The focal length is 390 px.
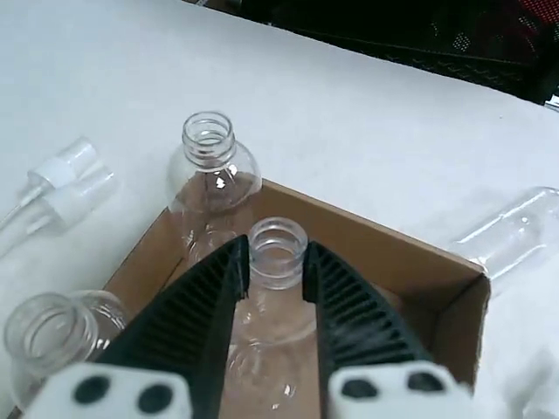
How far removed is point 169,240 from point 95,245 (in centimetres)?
5.1

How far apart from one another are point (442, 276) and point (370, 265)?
0.038 meters

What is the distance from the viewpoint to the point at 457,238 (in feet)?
0.908

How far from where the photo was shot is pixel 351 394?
0.074m

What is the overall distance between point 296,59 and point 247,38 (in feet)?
0.187

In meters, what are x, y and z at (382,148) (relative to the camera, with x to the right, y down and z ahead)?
(0.077, -0.050, 0.324)

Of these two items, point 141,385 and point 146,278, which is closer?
point 141,385

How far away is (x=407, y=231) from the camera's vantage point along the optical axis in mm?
277

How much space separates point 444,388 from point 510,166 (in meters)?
0.302

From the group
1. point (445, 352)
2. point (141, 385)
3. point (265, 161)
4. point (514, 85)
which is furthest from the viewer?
point (514, 85)

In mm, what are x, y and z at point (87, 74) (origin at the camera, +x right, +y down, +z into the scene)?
(-174, -117, 343)

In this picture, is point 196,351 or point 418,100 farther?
point 418,100

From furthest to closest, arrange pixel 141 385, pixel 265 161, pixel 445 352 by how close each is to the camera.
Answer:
1. pixel 265 161
2. pixel 445 352
3. pixel 141 385

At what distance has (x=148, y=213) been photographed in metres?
0.265

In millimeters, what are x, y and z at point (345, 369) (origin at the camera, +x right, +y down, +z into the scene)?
(12, 33, 81)

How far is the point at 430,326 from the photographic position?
0.229 m

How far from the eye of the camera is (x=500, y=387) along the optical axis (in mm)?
220

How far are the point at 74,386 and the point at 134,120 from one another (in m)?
0.277

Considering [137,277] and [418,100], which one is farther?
[418,100]

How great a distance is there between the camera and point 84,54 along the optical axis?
0.360m

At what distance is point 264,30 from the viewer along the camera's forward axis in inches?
16.14

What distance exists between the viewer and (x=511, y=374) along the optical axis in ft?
0.736

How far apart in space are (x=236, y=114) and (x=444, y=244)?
193 mm
